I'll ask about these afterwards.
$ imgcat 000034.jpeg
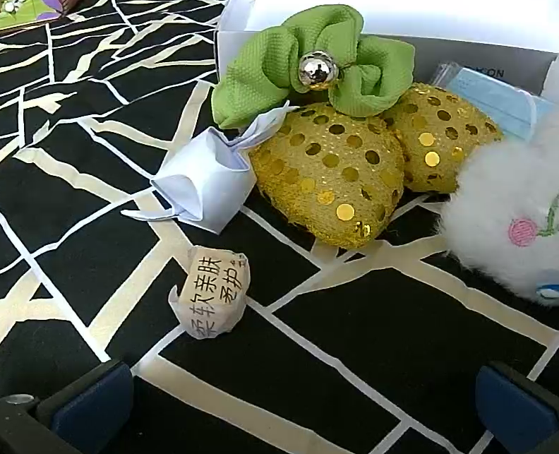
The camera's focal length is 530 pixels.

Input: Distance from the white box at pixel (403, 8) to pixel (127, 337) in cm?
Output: Approx. 37.5 cm.
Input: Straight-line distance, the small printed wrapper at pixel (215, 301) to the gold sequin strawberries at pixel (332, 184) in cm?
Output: Approx. 5.8 cm.
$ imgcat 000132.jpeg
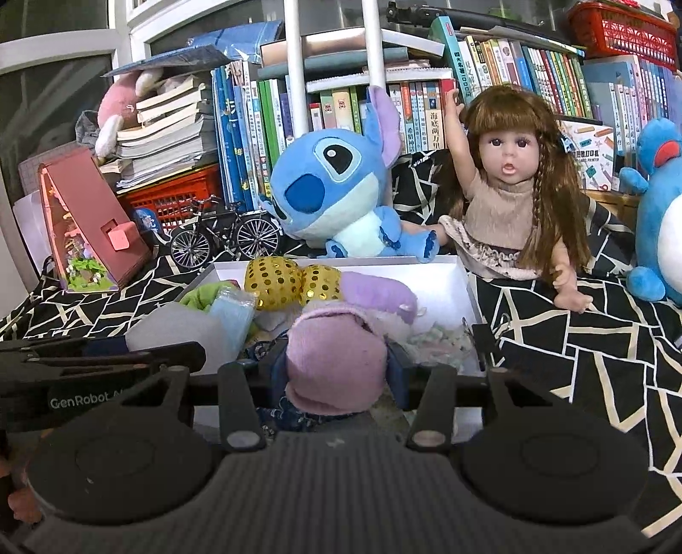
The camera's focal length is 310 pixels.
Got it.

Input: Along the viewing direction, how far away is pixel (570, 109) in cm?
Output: Approx. 33.9 cm.
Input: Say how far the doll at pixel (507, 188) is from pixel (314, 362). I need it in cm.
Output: Approx. 28.2 cm.
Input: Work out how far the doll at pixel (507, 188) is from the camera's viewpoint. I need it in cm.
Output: Approx. 29.2 cm.
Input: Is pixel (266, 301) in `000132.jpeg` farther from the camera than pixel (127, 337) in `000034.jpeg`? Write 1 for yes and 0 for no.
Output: 1
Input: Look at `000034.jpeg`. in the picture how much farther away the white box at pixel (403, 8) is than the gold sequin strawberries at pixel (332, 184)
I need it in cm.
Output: Approx. 23.8 cm.
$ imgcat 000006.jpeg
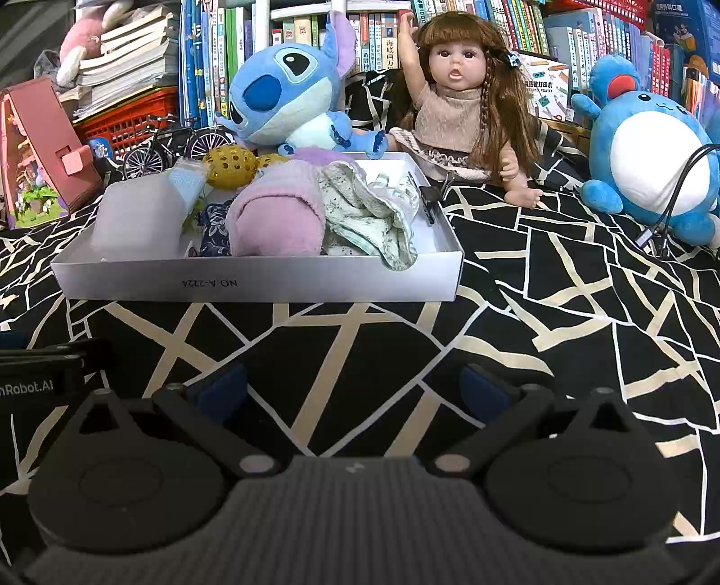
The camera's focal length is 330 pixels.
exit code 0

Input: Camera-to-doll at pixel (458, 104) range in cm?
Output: Approx. 33.2 cm.
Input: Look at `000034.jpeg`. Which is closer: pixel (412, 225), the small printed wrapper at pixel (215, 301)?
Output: The small printed wrapper at pixel (215, 301).
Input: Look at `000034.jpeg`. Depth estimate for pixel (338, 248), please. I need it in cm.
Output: Approx. 19.6 cm.
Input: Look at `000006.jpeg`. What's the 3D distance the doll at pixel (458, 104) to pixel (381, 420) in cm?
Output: Approx. 34.7 cm.
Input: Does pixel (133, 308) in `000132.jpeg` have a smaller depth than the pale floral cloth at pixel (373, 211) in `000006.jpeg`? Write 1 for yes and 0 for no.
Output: 0
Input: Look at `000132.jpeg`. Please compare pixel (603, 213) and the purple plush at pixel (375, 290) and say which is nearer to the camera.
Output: The purple plush at pixel (375, 290).
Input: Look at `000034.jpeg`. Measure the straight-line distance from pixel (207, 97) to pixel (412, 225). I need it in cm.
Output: Approx. 15.0 cm.
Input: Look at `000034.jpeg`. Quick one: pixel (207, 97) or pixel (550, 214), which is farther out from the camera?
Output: Pixel (207, 97).
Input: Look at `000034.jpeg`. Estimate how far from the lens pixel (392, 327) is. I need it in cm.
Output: Approx. 16.6 cm.
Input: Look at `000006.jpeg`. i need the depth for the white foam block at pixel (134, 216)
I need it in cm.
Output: Approx. 19.1 cm.
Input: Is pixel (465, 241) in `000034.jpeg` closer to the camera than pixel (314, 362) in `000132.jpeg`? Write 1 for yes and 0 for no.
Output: 0
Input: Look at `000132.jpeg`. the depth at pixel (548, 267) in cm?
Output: Approx. 28.9 cm.
